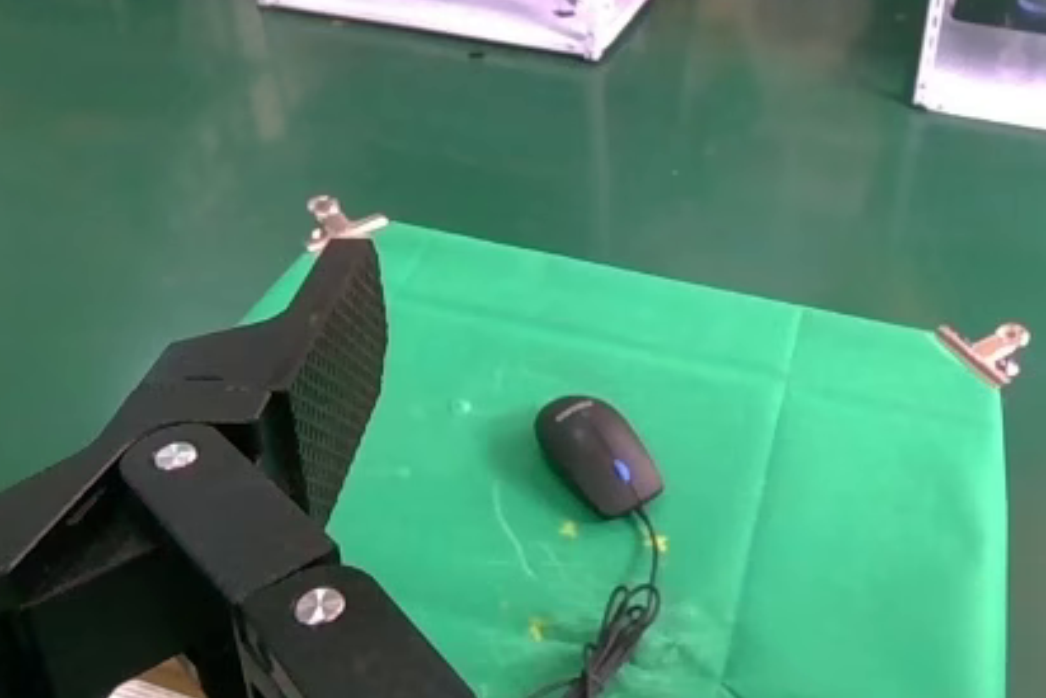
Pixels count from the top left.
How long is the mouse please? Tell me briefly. At its longest, the mouse measures roughly 92mm.
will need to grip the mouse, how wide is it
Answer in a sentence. The span of the mouse from edge to edge is 58mm.
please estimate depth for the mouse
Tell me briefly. The scene depth at the mouse is 750mm.
